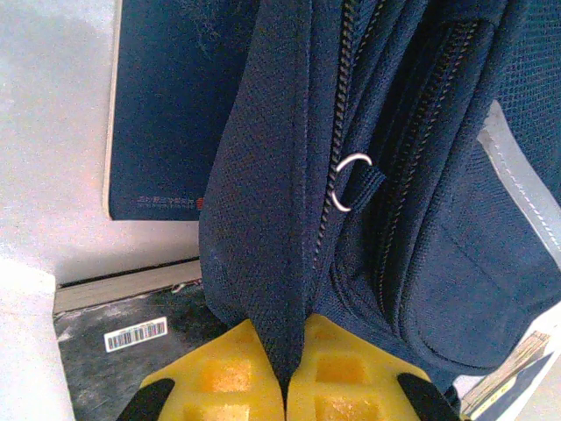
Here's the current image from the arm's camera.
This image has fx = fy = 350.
Input: does the surface at [132, 205] sit further than 20 cm away from the lens
Output: No.
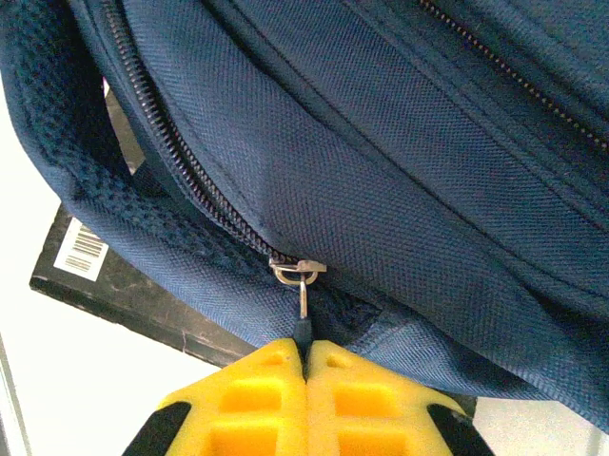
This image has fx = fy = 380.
Input: does the surface at [207, 252] sit further than 7 cm away from the lens
Output: Yes.
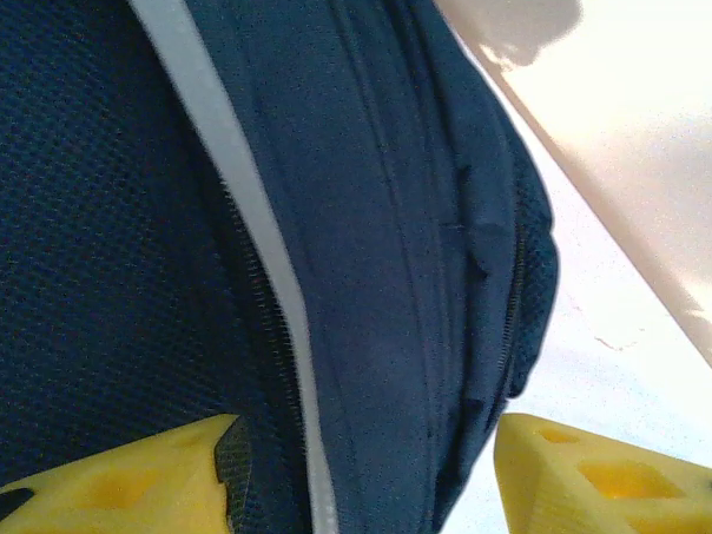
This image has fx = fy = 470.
Input: does the surface at [674, 202] sit further than 14 cm away from the lens
Output: Yes.
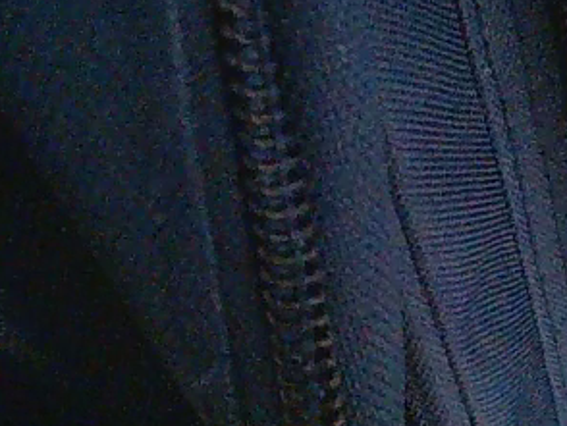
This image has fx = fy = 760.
Input: does the surface at [373, 399] sit further than 3.1 cm away from the lens
Output: Yes.
